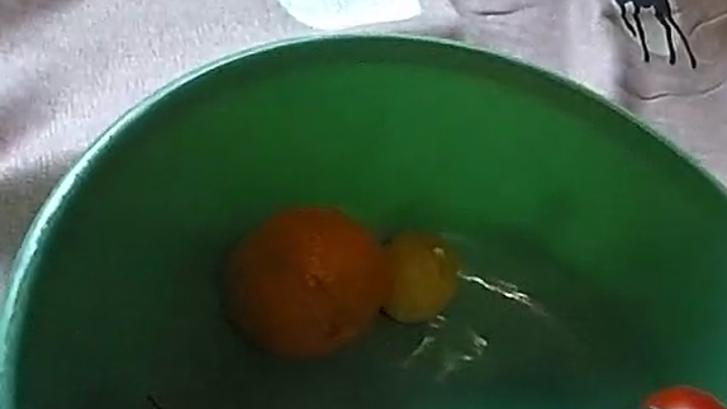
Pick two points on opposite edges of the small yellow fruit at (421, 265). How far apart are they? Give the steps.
Physical size ≈ 2.7 cm
Edge pixels: (421, 232), (421, 322)
Size in pixels = 322 - 232 = 90 px
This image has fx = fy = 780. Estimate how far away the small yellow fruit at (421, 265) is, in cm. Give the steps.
Depth = focal length * physical size / size in pixels = 780 * 2.7 / 90 = 23.4 cm
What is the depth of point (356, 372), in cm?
22.6
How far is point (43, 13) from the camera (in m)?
0.271
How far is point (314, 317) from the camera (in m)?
0.203
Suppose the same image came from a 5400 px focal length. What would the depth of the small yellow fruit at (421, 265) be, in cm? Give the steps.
Depth = focal length * physical size / size in pixels = 5400 * 2.7 / 90 = 162.0 cm
